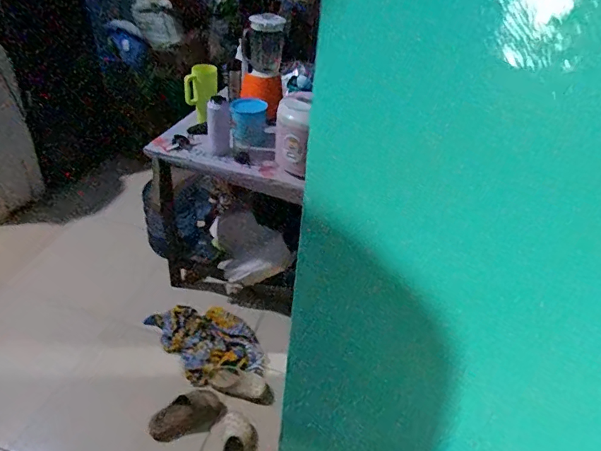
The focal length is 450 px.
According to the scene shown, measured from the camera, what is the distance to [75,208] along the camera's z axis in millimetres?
2249

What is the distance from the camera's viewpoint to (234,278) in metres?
1.971

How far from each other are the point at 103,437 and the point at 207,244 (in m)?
0.885

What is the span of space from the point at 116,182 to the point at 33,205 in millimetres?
450

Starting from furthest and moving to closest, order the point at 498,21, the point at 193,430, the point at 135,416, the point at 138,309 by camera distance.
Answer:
the point at 138,309, the point at 135,416, the point at 193,430, the point at 498,21

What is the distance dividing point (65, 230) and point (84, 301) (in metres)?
0.395

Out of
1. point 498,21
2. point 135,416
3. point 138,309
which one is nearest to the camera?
point 498,21

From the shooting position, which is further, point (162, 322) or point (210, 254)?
point (210, 254)

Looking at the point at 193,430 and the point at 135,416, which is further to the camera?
the point at 135,416

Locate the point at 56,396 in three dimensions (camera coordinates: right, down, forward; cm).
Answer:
(-99.3, 69.0, 178.0)

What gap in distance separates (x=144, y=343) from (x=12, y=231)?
107.6 centimetres

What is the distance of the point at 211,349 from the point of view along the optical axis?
1.769 metres

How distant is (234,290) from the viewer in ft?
6.565

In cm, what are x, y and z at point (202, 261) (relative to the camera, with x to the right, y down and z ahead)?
(-46.4, 16.9, 208.3)

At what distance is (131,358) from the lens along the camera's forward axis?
189.1cm

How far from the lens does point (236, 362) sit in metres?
1.760

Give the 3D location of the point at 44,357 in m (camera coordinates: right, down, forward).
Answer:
(-1.110, 0.568, 1.888)

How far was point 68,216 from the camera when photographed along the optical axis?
7.261 ft

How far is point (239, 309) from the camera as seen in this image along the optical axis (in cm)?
202.2

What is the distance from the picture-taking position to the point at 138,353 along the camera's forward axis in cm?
189.9

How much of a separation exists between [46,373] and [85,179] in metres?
0.955

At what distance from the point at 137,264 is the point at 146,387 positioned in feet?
1.821

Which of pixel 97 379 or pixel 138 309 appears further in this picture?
pixel 138 309
